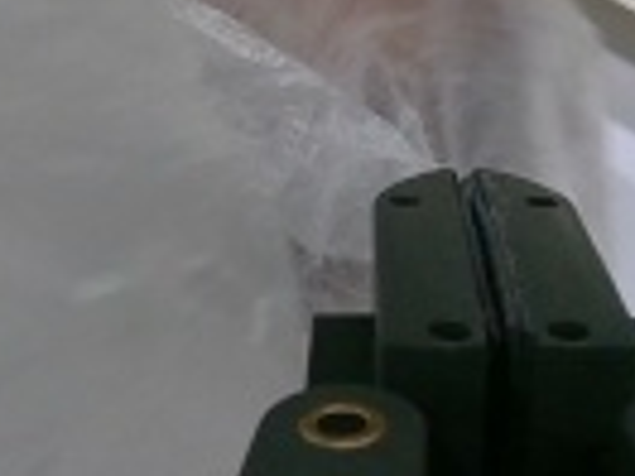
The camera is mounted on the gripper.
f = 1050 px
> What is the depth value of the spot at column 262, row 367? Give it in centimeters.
17.9
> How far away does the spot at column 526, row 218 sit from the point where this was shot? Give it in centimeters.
9.9
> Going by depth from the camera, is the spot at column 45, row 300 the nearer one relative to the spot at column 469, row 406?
No.
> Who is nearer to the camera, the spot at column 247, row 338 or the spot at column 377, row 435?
spot at column 377, row 435
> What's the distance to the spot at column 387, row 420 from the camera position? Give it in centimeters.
7.3
